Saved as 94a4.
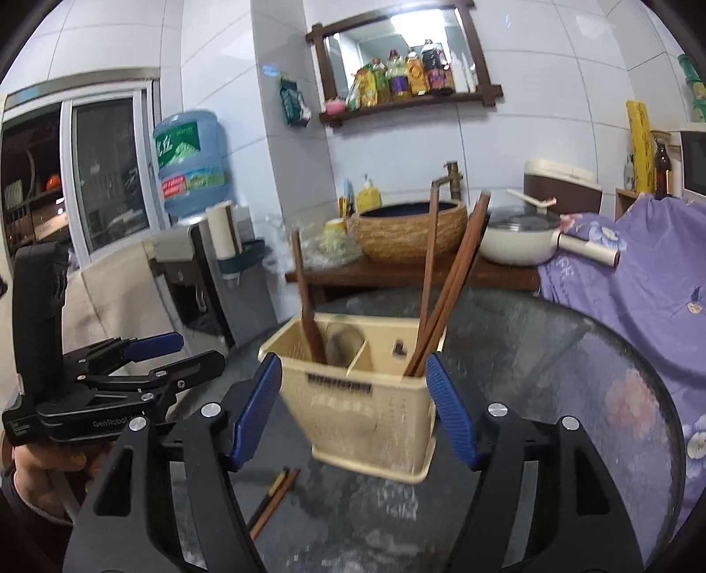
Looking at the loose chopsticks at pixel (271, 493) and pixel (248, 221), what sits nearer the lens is the loose chopsticks at pixel (271, 493).
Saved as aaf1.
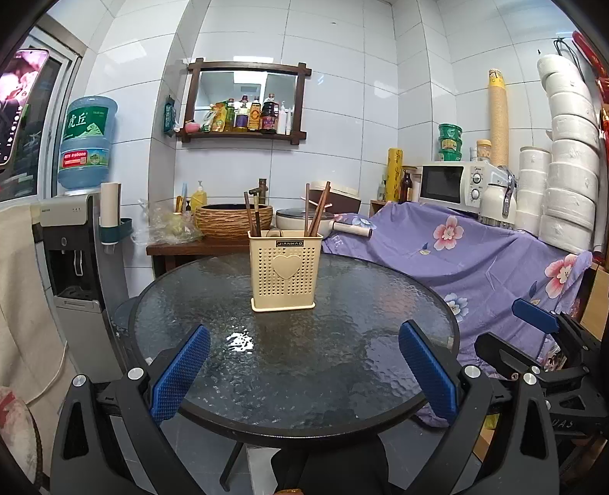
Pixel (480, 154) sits 82.2 cm from the camera.
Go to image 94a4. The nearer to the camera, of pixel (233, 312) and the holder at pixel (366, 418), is the holder at pixel (366, 418).
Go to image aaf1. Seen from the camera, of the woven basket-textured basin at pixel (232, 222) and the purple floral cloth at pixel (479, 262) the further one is the woven basket-textured basin.
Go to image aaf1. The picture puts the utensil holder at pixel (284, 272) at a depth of 45.4 cm.
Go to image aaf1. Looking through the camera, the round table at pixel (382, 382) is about 28.1 cm away.
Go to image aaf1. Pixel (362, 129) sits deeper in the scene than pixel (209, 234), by 43.1 cm.
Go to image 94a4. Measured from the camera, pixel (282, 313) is 110.3 cm away.
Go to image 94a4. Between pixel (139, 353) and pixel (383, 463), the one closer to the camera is pixel (139, 353).
